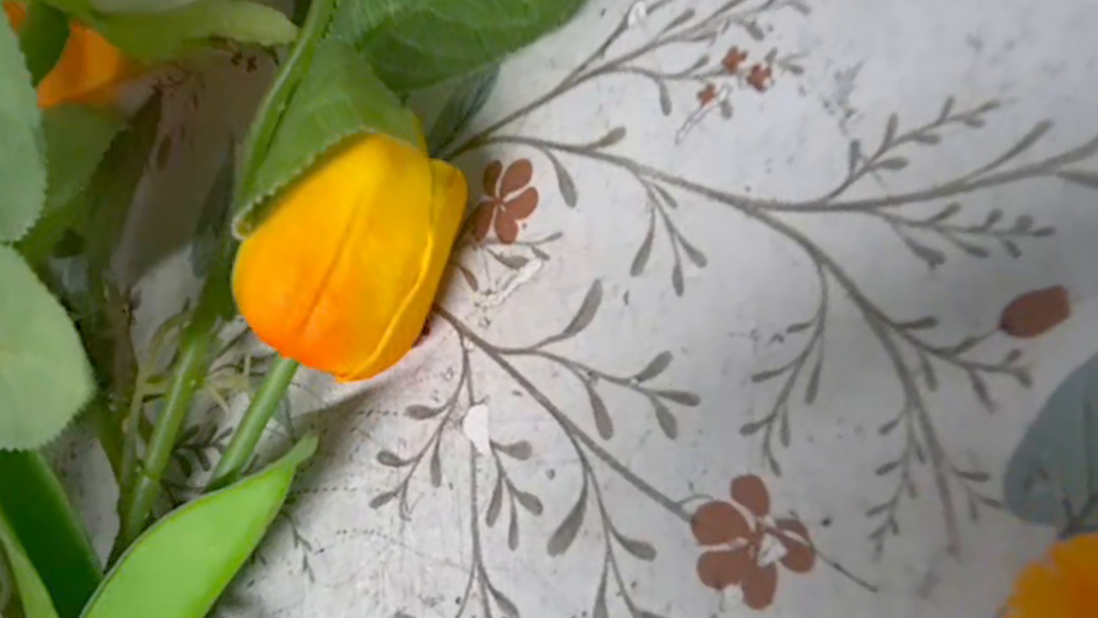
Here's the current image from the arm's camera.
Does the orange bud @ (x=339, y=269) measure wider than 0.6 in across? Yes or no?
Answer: Yes.
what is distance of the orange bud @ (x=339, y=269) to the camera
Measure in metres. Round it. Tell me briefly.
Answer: The distance between the lens and the orange bud @ (x=339, y=269) is 0.18 m.
